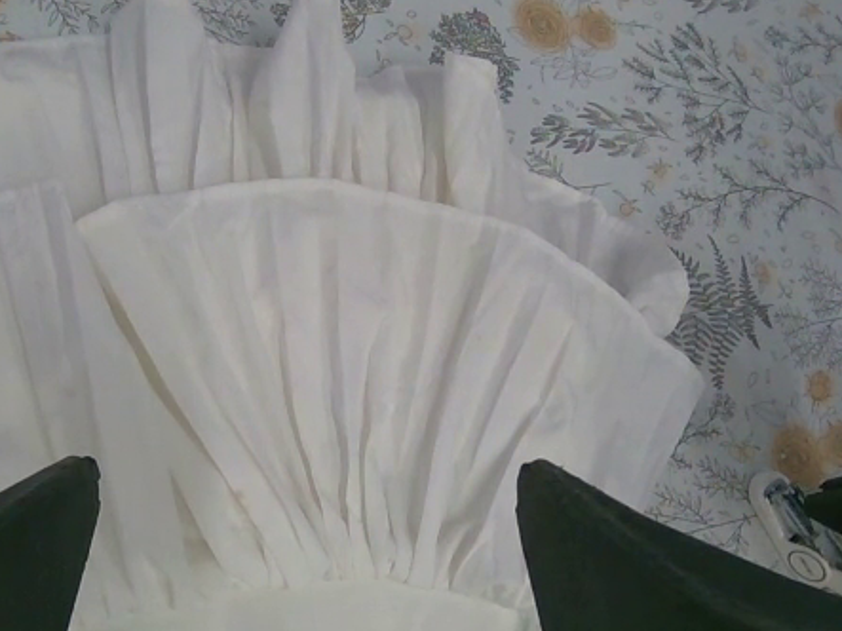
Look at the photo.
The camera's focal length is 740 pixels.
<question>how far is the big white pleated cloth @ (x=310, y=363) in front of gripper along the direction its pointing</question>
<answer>Approx. 13.5cm</answer>
